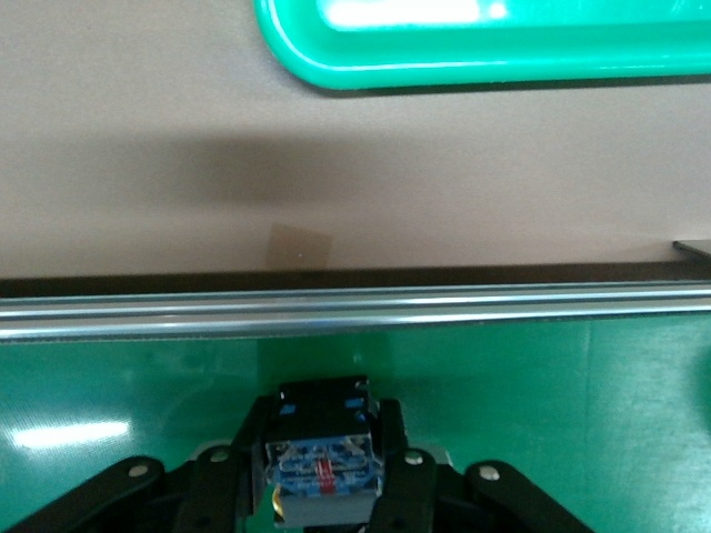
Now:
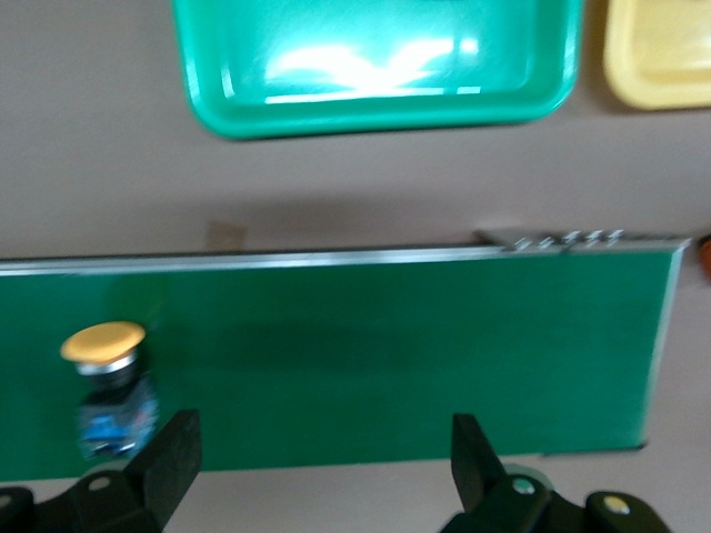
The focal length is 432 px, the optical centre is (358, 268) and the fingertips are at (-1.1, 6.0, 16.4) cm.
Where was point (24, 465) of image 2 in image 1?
out of view
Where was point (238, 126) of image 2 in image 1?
[335, 68]
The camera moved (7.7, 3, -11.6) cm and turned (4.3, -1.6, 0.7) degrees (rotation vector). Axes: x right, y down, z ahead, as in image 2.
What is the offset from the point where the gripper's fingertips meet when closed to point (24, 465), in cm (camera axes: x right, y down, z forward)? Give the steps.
Same point in image 1: out of view, so can't triangulate
Estimated depth ≈ 28.8 cm
Right of the camera ≈ -22.5 cm
Down from the camera ≈ 13.4 cm
From the fingertips = (right, down, depth) − fingertips = (-22.5, 13.4, 28.8) − (-1.1, 6.0, 16.4) = (-21.4, 7.4, 12.4) cm
Between the fingers? no
